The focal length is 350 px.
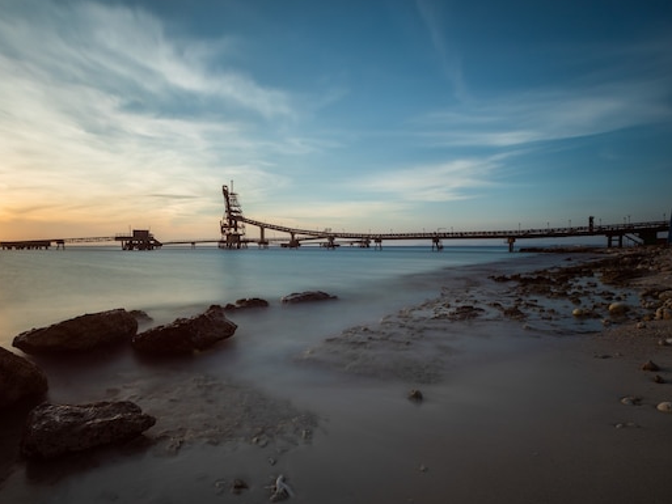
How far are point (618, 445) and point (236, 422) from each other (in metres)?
3.61

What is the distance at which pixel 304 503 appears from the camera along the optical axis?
2.47 m

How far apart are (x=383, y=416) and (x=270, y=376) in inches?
85.9

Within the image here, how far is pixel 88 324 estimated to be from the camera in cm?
666

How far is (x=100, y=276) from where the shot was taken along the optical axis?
24.2 metres

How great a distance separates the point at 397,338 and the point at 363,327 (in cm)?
136

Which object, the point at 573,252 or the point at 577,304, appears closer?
the point at 577,304

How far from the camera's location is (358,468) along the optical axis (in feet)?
9.40

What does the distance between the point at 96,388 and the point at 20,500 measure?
2550mm

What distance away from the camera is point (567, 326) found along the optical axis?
7.60 meters

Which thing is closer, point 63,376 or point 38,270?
point 63,376

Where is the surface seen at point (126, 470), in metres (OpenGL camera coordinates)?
(-1.80, -1.88, -2.93)

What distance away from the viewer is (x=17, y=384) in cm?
426

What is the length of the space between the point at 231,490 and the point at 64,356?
213 inches

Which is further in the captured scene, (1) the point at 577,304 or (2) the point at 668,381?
(1) the point at 577,304

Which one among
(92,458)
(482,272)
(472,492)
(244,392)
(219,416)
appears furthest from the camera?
(482,272)

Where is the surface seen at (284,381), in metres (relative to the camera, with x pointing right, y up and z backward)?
(-0.76, -1.92, -5.09)

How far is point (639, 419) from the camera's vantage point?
337 centimetres

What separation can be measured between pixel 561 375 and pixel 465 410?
189 cm

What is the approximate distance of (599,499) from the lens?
2.34 m

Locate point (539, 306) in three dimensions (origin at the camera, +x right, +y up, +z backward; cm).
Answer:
(585, -162, -1013)

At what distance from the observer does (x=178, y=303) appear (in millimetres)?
13576

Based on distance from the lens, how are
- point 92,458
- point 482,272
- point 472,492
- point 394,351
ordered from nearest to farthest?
point 472,492 → point 92,458 → point 394,351 → point 482,272
